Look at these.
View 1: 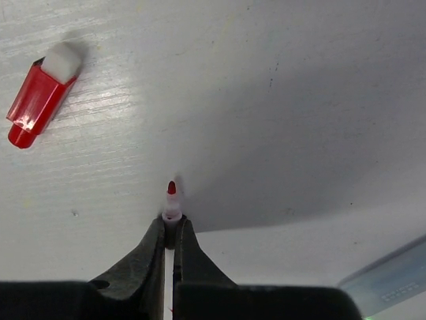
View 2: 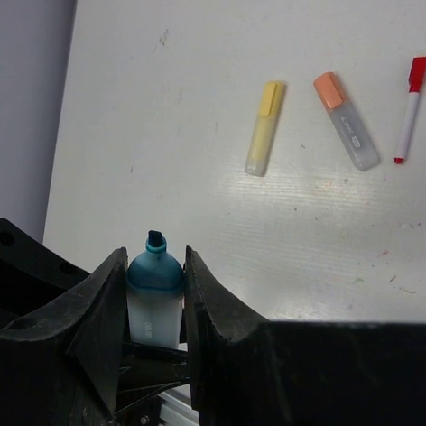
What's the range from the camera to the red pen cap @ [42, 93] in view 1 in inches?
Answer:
Approximately 4 inches.
